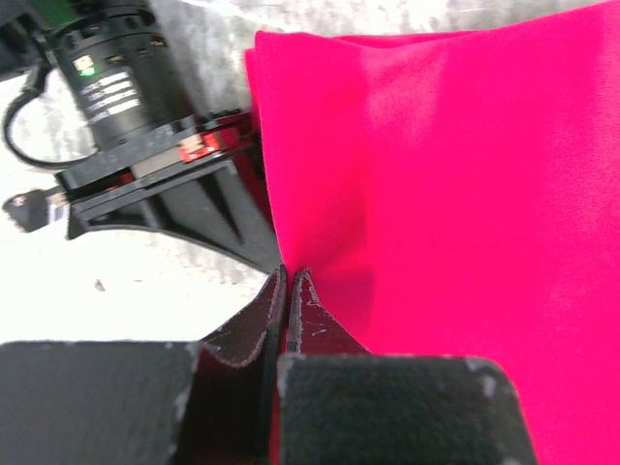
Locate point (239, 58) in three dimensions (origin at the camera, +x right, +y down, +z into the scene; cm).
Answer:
(-4.4, -11.3, 24.2)

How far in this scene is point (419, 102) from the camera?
18.7 cm

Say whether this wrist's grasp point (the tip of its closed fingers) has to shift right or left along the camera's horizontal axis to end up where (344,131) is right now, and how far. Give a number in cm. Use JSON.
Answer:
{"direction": "right", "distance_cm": 2.3}

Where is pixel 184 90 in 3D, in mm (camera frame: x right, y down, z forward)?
(-67, -78, 203)

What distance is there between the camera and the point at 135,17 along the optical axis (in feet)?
0.602

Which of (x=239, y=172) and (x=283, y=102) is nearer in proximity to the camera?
(x=283, y=102)

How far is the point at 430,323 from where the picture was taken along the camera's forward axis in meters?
0.203

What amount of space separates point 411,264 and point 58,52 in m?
0.203

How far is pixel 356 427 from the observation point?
0.097ft

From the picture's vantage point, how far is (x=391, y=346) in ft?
0.654

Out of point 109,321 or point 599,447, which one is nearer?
point 599,447

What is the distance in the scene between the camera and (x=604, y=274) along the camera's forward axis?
0.185 metres

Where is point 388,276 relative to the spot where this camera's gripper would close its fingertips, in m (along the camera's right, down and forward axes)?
(0.048, 0.004, 0.051)

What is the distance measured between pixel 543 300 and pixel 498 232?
0.141 feet

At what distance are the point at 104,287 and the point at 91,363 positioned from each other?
293 millimetres

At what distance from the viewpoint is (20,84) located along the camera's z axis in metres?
0.290

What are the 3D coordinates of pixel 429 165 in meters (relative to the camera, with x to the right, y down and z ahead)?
(0.062, -0.036, 0.193)

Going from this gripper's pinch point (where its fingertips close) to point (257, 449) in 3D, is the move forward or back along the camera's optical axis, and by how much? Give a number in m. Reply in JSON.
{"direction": "back", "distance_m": 0.079}

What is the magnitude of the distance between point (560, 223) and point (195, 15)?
251 mm

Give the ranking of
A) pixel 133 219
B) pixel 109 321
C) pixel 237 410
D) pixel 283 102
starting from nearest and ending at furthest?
pixel 237 410, pixel 283 102, pixel 133 219, pixel 109 321

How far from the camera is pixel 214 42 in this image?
0.246 meters

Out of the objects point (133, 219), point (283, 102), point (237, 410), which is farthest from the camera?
point (133, 219)

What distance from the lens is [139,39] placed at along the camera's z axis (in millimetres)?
185

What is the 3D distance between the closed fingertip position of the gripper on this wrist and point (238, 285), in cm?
11.8

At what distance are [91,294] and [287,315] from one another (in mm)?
249

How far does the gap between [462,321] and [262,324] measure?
147 millimetres

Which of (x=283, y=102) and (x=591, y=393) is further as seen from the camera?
(x=591, y=393)
